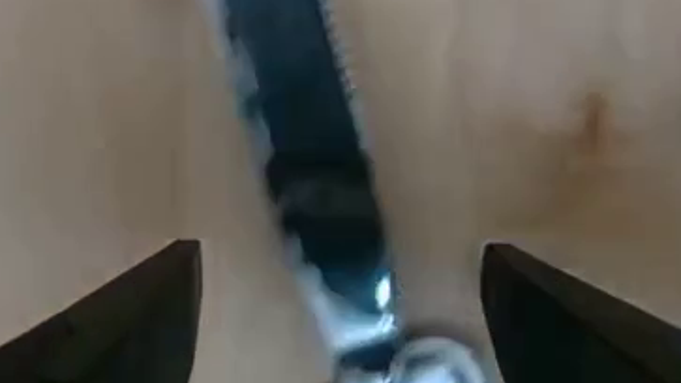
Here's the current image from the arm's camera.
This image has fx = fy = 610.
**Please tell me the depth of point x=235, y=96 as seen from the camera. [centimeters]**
10.7

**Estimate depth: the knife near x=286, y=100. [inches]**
4.1

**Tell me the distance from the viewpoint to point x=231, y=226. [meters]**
0.113

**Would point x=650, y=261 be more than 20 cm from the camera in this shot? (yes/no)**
No

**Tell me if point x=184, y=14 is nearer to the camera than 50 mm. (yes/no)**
No

